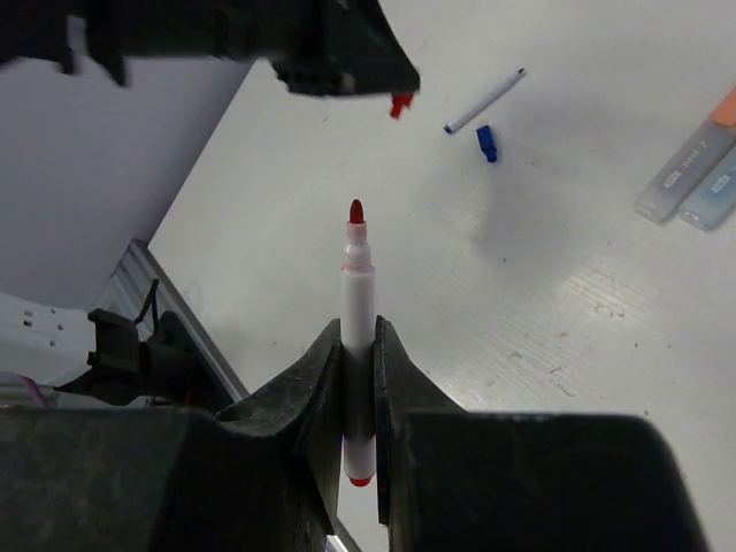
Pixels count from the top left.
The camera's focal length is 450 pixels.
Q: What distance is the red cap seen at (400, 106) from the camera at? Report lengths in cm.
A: The red cap seen at (400, 106) sits about 35cm away.
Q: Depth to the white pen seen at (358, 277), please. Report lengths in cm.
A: Roughly 11cm from the viewpoint.
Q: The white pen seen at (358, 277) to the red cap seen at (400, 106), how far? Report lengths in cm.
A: About 27cm.
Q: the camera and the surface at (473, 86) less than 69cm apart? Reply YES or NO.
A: YES.
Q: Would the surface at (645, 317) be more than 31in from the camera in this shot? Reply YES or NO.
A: NO.
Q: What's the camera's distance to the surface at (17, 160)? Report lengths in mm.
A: 597mm or so.
